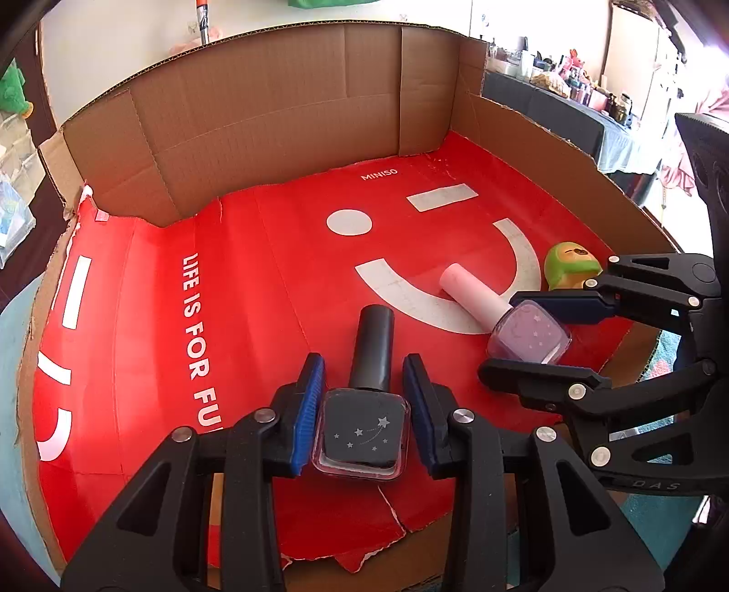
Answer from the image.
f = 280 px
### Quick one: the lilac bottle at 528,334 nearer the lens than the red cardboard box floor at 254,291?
Yes.

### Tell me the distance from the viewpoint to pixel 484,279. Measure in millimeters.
163 millimeters.

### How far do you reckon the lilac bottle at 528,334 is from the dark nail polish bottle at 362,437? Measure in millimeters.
88 millimeters.

